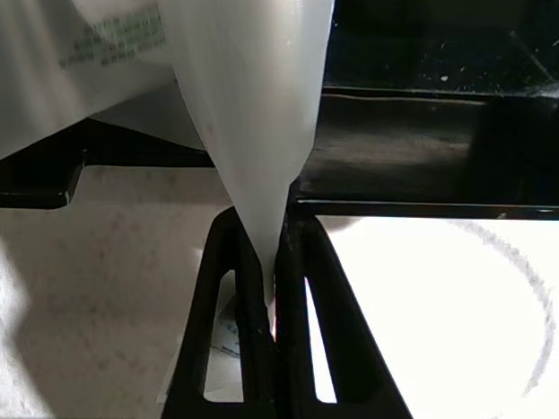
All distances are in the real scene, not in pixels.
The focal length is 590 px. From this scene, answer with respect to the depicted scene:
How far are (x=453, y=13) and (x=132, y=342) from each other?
15.4 centimetres

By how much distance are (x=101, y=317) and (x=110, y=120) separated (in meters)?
0.080

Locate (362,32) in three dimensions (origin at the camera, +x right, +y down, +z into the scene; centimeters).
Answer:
(2.3, -5.0, 17.2)

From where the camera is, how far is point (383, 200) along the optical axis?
0.152m

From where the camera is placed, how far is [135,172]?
6.70 inches

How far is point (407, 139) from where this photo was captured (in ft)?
0.563

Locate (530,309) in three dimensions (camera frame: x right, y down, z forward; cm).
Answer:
(9.3, 3.8, 22.8)

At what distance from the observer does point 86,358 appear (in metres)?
0.220

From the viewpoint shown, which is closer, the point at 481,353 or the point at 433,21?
the point at 433,21

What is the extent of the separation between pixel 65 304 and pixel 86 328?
0.014 m

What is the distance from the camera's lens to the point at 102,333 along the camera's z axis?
0.693ft

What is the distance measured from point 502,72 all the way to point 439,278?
2.80 inches

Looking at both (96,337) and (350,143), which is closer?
(350,143)

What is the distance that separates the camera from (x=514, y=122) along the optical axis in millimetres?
182

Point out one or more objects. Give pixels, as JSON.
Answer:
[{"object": "long white packet", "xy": [252, 56]}]

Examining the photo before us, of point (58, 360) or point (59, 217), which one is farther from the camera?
point (58, 360)

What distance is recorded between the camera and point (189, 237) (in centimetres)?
18.8

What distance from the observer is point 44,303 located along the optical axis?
19.9 centimetres
